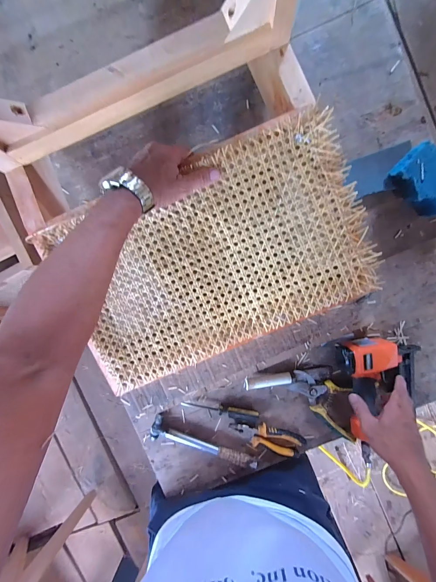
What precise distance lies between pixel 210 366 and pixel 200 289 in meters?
0.15

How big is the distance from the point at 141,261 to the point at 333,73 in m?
0.52

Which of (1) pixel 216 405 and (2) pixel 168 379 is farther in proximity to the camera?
(1) pixel 216 405

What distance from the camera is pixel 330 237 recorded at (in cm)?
41.5

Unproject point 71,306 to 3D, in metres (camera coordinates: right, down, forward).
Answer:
(-0.146, 0.015, 0.262)

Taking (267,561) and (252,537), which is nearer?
(267,561)

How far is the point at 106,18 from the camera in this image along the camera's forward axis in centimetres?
51.8

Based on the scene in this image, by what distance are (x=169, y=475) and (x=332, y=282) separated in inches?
21.04

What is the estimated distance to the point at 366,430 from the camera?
0.45 meters

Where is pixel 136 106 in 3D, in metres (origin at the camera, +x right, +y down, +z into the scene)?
(-0.121, -0.275, 0.390)

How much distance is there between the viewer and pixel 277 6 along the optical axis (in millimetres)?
336

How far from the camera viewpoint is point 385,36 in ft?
1.63

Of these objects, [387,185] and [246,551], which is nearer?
[246,551]

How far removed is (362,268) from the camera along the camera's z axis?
42.0 centimetres

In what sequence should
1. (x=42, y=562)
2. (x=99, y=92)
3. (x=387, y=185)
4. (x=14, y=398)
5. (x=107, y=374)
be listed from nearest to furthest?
(x=14, y=398), (x=99, y=92), (x=107, y=374), (x=387, y=185), (x=42, y=562)

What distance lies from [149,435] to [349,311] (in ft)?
1.58

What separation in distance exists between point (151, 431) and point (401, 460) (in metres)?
0.45

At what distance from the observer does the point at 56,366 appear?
0.24 m

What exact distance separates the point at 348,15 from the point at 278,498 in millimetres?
950

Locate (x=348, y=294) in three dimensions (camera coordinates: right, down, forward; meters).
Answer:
(0.216, 0.006, 0.432)

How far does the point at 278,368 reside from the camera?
1.843 ft

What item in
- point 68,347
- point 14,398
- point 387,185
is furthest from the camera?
point 387,185

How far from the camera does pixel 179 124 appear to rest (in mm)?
533
